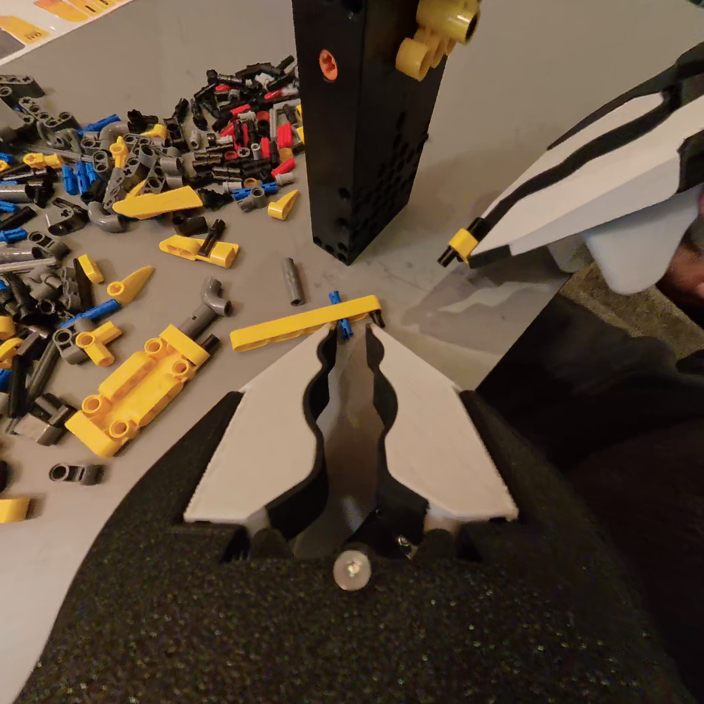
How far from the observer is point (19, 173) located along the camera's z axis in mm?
177

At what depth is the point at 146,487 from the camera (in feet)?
0.223

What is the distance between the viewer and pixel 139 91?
21.1cm

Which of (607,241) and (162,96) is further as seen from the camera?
(162,96)

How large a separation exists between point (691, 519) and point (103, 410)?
0.806ft

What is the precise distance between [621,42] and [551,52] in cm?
6.0

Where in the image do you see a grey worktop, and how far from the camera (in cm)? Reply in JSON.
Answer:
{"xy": [492, 75], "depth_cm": 23.3}

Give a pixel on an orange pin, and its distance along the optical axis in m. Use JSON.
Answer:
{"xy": [328, 64], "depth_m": 0.097}

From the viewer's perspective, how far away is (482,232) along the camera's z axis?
0.460ft

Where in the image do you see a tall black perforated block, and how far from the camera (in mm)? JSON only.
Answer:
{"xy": [365, 139], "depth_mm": 113}

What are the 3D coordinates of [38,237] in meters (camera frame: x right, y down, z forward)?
(-0.153, -0.055, 0.164)

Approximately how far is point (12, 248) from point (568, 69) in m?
0.359

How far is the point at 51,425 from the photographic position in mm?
131

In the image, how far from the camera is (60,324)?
0.151m

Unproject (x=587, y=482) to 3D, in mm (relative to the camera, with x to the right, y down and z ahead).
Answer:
(126, 70, 172)

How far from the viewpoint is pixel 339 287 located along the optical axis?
167mm

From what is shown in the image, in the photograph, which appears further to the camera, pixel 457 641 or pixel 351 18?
pixel 351 18

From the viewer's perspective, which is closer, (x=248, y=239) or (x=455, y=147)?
(x=248, y=239)

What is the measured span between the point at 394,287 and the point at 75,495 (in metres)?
0.163

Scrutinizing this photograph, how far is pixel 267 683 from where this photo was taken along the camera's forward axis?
40 millimetres
